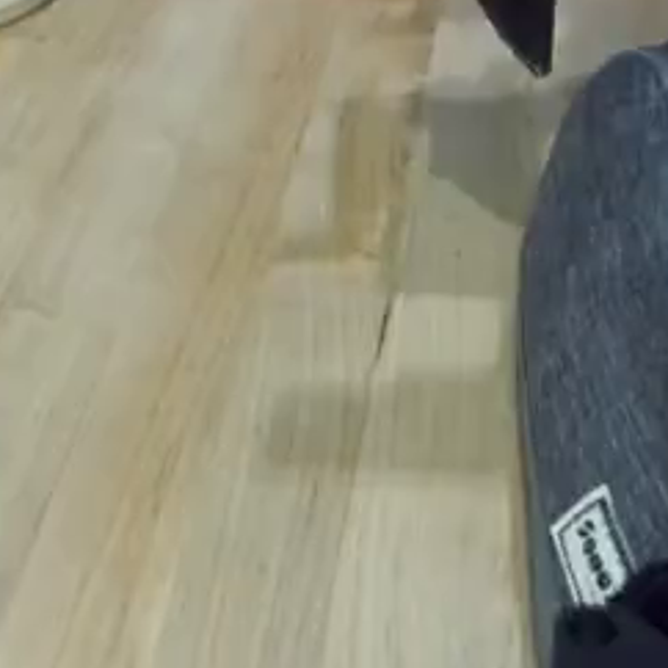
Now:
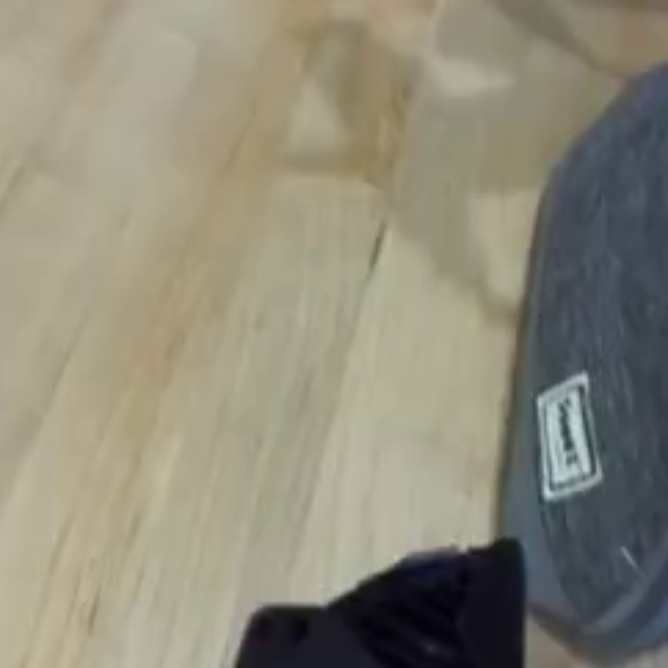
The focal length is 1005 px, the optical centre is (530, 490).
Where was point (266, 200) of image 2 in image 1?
[259, 296]
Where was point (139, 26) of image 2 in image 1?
[119, 141]
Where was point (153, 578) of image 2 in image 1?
out of view
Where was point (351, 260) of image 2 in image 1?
[357, 346]
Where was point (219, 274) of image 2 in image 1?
[210, 385]
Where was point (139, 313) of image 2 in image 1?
[124, 441]
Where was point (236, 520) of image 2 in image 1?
[239, 666]
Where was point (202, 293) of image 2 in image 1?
[193, 409]
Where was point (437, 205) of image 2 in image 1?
[449, 270]
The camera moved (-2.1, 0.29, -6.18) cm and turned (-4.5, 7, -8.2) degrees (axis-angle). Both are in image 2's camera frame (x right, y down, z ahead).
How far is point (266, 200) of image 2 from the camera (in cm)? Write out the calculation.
Same point in image 1: (259, 296)
Lens distortion: small
Corrected for the turn = (259, 296) rotated by (4.5, -7, 8.2) degrees = (154, 155)
Parallax in x = 154 − 266 = -112 px
Pixels from centre = 154 − 530 = -376 px
Depth = (focal length × move right − pixels from centre × move ahead) ÷ parallax = (1005 × (-2.1) − (-376) × (-6.18)) ÷ (-112) = (-2110.5 − 2323.68) ÷ (-112) = -4434.18 ÷ (-112) = 39.6 cm
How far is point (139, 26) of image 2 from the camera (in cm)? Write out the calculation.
Same point in image 1: (119, 141)
Lens distortion: small
Corrected for the turn = (119, 141) rotated by (4.5, -7, 8.2) degrees = (17, -44)
Parallax in x = 17 − 139 = -122 px
Pixels from centre = 17 − 530 = -513 px
Depth = (focal length × move right − pixels from centre × move ahead) ÷ parallax = (1005 × (-2.1) − (-513) × (-6.18)) ÷ (-122) = (-2110.5 − 3170.34) ÷ (-122) = -5280.84 ÷ (-122) = 43.3 cm
